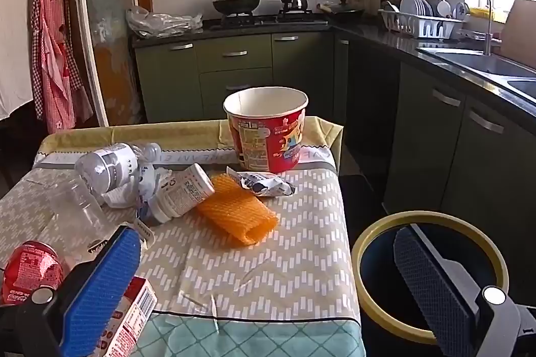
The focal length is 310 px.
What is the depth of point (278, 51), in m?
1.881
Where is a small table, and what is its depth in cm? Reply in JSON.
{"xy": [266, 336], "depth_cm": 24.5}
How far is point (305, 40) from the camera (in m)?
1.859
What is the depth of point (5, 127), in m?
1.513
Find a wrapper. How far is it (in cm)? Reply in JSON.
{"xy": [263, 185], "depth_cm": 38.8}
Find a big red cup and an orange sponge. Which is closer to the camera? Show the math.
Big red cup: pixel (268, 127), depth ≈ 44.2 cm
Orange sponge: pixel (238, 213), depth ≈ 36.7 cm
Depths: 36.7 < 44.2
Closer: orange sponge
